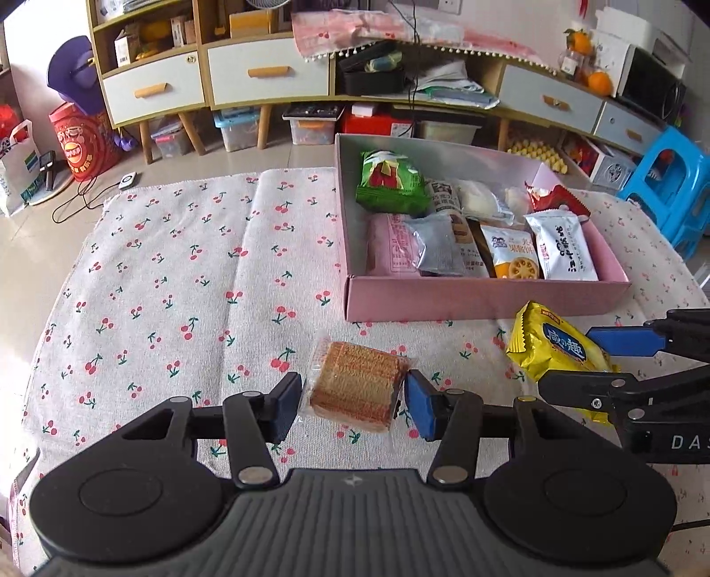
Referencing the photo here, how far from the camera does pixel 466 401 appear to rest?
0.094 m

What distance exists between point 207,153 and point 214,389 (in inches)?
41.91

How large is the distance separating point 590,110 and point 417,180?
3.926 feet

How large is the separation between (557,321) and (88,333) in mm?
328

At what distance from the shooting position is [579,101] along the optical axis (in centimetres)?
80.4

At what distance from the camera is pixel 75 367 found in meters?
0.181

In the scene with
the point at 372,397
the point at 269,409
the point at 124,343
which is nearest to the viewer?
the point at 269,409

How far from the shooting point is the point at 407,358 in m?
0.206

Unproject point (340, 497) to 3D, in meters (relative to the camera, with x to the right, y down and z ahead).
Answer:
(-0.002, 0.036, 0.054)

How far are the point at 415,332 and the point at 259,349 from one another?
0.102 meters

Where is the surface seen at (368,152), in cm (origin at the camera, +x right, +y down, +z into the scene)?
(1.6, -13.9, 28.4)

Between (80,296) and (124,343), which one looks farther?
(80,296)

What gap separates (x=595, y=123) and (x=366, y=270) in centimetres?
131.1

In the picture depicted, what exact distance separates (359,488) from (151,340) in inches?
8.11

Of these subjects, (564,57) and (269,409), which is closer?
(269,409)

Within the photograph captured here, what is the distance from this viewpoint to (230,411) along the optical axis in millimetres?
88

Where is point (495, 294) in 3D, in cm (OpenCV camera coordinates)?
(9.4, -0.5, 20.3)

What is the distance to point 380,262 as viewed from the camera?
0.211m

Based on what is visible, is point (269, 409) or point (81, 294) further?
point (81, 294)

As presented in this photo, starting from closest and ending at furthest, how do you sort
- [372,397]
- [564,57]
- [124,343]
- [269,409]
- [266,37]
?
[269,409] < [372,397] < [124,343] < [266,37] < [564,57]

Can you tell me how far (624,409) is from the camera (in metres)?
0.088

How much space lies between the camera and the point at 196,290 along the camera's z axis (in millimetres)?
230

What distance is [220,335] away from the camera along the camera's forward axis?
0.690 feet
